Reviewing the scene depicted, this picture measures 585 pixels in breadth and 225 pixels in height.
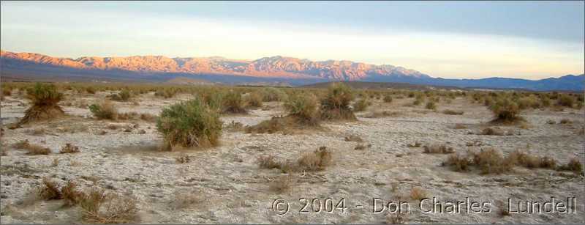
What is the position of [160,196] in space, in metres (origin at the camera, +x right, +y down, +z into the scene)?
(-2.24, 1.43, 7.32)

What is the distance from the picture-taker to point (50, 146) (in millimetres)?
11945

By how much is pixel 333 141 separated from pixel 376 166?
4.06 m

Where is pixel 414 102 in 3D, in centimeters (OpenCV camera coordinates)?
(962, -81, 3403)

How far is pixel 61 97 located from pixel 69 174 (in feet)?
39.5

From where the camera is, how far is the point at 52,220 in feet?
19.7

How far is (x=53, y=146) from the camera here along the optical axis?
1198 cm

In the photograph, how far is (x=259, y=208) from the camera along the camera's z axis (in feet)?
22.2

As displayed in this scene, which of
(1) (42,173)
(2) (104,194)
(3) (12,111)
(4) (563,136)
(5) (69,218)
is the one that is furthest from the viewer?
(3) (12,111)

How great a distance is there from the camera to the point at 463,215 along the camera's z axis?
6.55m

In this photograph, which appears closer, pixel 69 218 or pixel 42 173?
pixel 69 218

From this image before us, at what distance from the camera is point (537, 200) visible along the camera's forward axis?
7441mm

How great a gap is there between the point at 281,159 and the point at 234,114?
1324 centimetres

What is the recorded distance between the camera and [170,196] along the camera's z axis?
7.34m

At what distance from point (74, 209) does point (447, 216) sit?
221 inches

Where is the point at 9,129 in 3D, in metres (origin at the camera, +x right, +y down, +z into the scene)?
(-9.92, 0.59, 15.08)

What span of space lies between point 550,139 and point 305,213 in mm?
11672

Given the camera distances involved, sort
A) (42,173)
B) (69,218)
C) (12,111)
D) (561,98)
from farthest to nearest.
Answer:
(561,98) > (12,111) > (42,173) > (69,218)

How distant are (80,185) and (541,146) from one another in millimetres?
12542

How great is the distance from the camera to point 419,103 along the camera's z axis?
34031 mm

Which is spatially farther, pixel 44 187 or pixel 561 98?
pixel 561 98

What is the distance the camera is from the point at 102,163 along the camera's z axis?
32.3 ft
